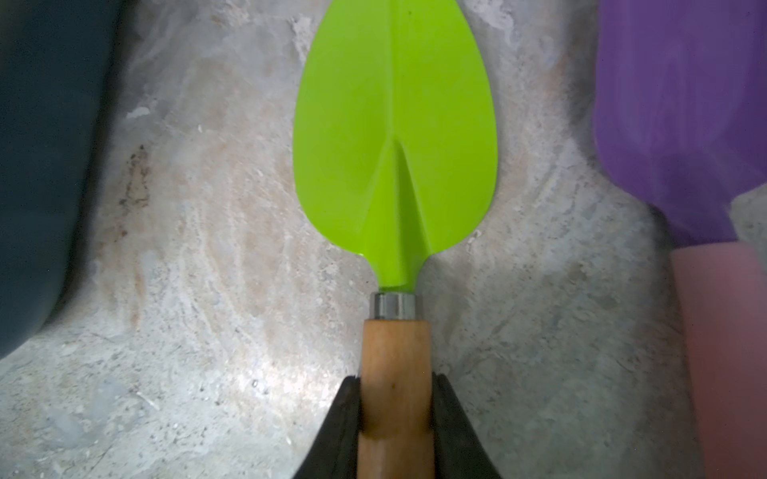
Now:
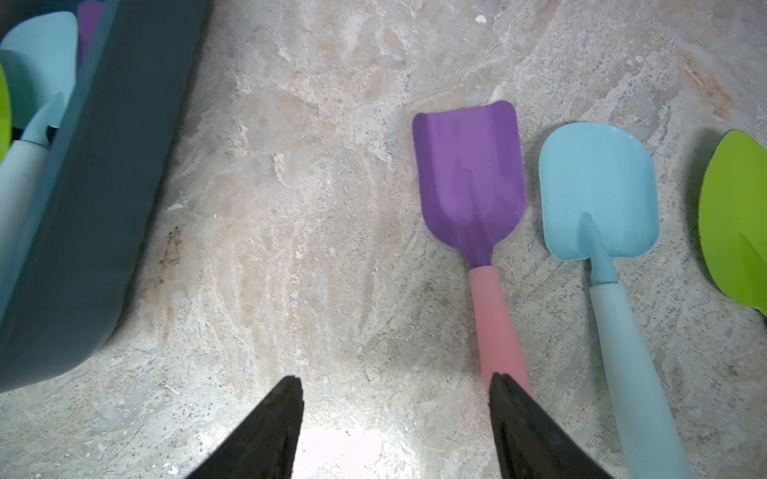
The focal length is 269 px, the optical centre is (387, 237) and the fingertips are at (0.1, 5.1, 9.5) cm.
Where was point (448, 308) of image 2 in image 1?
[614, 314]
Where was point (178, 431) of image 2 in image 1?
[159, 462]
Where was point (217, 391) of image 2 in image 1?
[213, 411]
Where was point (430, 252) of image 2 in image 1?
[584, 208]
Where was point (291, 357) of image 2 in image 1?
[327, 372]
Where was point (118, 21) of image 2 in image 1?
out of view
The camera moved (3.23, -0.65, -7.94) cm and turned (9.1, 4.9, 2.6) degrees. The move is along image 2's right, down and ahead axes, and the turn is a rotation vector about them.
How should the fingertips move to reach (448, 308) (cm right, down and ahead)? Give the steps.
Same point in image 1: (614, 314)
Lens distortion: small
Without the rotation = (614, 314) rotated by (-9.1, -4.9, -2.6) degrees = (592, 346)
Parallax in x = 592 − 448 = 144 px
Pixels from centre = 592 − 387 = 205 px
Depth = (focal length × move right − pixels from centre × move ahead) ÷ parallax = (269 × 3.23 − 205 × (-7.94)) ÷ 144 = (868.87 − (-1627.7)) ÷ 144 = 2496.57 ÷ 144 = 17.3 cm
Right of the camera ≈ 3.9 cm
Down from the camera ≈ 4.2 cm
From the fingertips = (right, down, depth) − fingertips = (3.9, 4.2, 17.3) − (0.1, 5.1, 9.5) = (3.8, -0.9, 7.8) cm
Is that point where the fingertips would close? no
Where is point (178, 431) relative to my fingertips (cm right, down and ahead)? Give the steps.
Same point in image 1: (159, 462)
Lens distortion: small
Without the rotation = (159, 462) rotated by (-9.1, -4.9, -2.6) degrees = (82, 589)
Parallax in y = 589 − 431 = 158 px
Pixels from centre = 589 − 237 = 352 px
Depth = (focal length × move down − pixels from centre × move ahead) ÷ parallax = (269 × (-0.65) − 352 × (-7.94)) ÷ 158 = (-174.85 − (-2794.88)) ÷ 158 = 2620.03 ÷ 158 = 16.6 cm
Right of the camera ≈ -13.0 cm
Down from the camera ≈ 11.2 cm
From the fingertips = (right, down, depth) − fingertips = (-13.0, 11.2, 16.6) − (0.1, 5.1, 9.5) = (-13.1, 6.1, 7.1) cm
Is that point where the fingertips would close? no
